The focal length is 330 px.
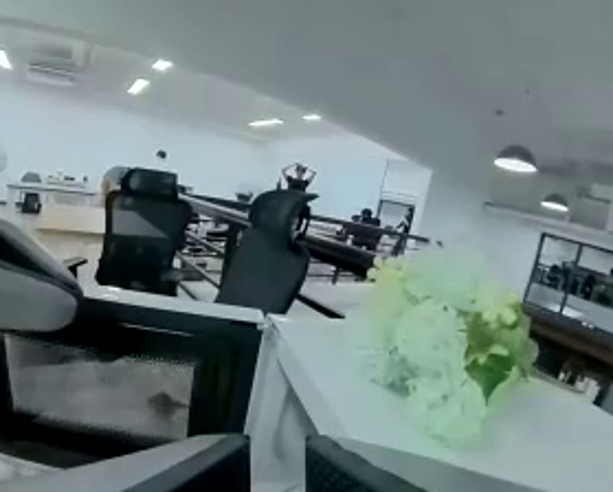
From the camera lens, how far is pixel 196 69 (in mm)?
2848

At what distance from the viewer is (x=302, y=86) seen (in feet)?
11.618

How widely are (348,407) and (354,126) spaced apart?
4436 mm

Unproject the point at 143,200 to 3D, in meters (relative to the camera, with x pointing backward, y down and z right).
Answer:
(-1.810, -0.276, -0.942)

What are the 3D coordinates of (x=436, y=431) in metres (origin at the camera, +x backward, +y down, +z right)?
(-0.177, 0.110, 0.080)

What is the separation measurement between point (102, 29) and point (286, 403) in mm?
3167

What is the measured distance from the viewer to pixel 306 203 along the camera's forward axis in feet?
3.066

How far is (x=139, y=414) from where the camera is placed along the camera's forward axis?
0.319 m

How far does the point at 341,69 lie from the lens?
361.0 cm

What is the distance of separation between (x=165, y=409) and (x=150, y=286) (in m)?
1.590

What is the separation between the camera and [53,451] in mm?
300

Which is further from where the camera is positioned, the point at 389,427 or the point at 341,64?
the point at 341,64

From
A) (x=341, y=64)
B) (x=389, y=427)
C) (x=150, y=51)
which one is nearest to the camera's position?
(x=389, y=427)

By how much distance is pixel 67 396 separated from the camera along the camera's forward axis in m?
0.297

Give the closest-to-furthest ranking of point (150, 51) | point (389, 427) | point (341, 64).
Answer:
point (389, 427)
point (150, 51)
point (341, 64)

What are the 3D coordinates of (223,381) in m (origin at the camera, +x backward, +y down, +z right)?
(-0.328, 0.143, -0.088)

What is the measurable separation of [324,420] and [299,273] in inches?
24.50

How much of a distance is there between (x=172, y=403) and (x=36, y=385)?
16.2cm

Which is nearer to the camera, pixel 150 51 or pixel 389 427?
pixel 389 427

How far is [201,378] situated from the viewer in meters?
0.324

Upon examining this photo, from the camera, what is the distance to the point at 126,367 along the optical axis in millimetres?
305

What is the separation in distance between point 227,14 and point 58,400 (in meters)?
3.389
